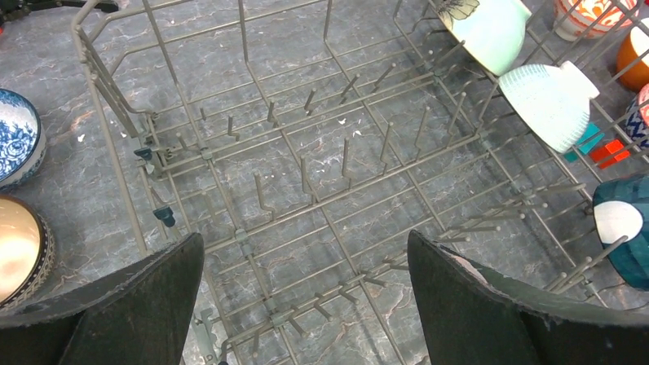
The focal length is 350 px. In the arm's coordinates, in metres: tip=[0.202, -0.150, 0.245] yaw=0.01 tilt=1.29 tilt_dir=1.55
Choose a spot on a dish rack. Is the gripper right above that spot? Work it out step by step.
Dish rack: at (355, 142)
Going straight down, the gripper lands at: (281, 304)
Offset right in the picture ≈ 0.088 m
Offset up in the picture ≈ 0.195 m
Picture right, in the arm's axes = (cos(yaw), sin(yaw)) = (cos(0.01), sin(0.01)) = (1.000, 0.010)
Picture up, in the arm's axes = (-sin(yaw), cos(yaw)) = (-0.010, 1.000)
Move = offset right × picture right + offset up × picture up = 0.088 × (1.000, 0.010) + 0.195 × (-0.010, 1.000) = (0.086, 0.196) m
Target = tip + move = (0.202, -0.150) + (0.086, 0.196) = (0.288, 0.046) m
Distance to move = √(0.086² + 0.196²) = 0.214 m
Lined up (within 0.02 m)? 0.214 ≥ 0.02, so no
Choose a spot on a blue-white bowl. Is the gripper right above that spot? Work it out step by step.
Blue-white bowl: at (2, 138)
Going straight down, the gripper lands at: (281, 304)
Offset right in the picture ≈ -0.314 m
Offset up in the picture ≈ 0.172 m
Picture right, in the arm's axes = (cos(yaw), sin(yaw)) = (cos(0.01), sin(0.01)) = (1.000, 0.010)
Picture up, in the arm's axes = (-sin(yaw), cos(yaw)) = (-0.010, 1.000)
Move = offset right × picture right + offset up × picture up = -0.314 × (1.000, 0.010) + 0.172 × (-0.010, 1.000) = (-0.316, 0.169) m
Target = tip + move = (0.202, -0.150) + (-0.316, 0.169) = (-0.114, 0.019) m
Distance to move = √((-0.316)² + 0.169²) = 0.358 m
Lined up (within 0.02 m)? 0.358 ≥ 0.02, so no
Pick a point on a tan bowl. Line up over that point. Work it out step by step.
Tan bowl: at (4, 238)
Going straight down, the gripper lands at: (281, 304)
Offset right in the picture ≈ -0.277 m
Offset up in the picture ≈ 0.060 m
Picture right, in the arm's axes = (cos(yaw), sin(yaw)) = (cos(0.01), sin(0.01)) = (1.000, 0.010)
Picture up, in the arm's axes = (-sin(yaw), cos(yaw)) = (-0.010, 1.000)
Move = offset right × picture right + offset up × picture up = -0.277 × (1.000, 0.010) + 0.060 × (-0.010, 1.000) = (-0.278, 0.057) m
Target = tip + move = (0.202, -0.150) + (-0.278, 0.057) = (-0.076, -0.093) m
Distance to move = √((-0.278)² + 0.057²) = 0.284 m
Lined up before the move (within 0.02 m)? 0.284 ≥ 0.02, so no
